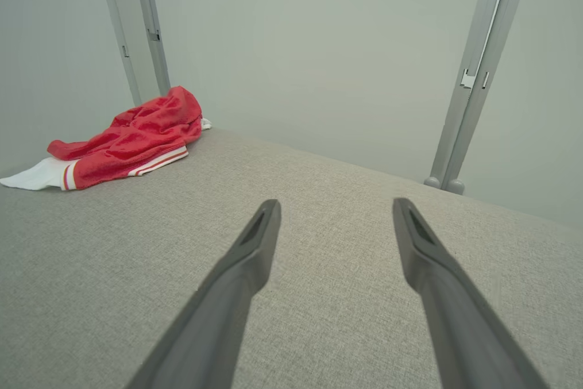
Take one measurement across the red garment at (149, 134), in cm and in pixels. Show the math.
Real span ≈ 23.6 cm
Edge pixels: (63, 173), (200, 112)
Apparent span = √((200 - 63)² + (173 - 112)²) = 150 px
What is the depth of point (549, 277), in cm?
26.8
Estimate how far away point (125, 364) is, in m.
0.186
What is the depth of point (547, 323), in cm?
22.3
